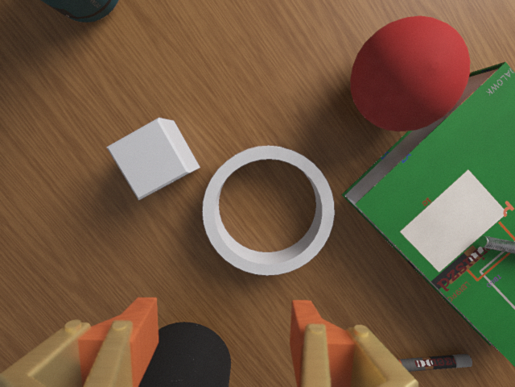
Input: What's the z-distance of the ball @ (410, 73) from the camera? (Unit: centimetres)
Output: Approximately 16.8 cm.
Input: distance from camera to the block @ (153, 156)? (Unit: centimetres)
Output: Approximately 20.0 cm.
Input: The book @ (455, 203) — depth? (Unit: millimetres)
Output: Approximately 209 mm.
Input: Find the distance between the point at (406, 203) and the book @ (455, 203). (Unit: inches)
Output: Approximately 1.3 in.
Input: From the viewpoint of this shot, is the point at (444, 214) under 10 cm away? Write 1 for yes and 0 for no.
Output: 0
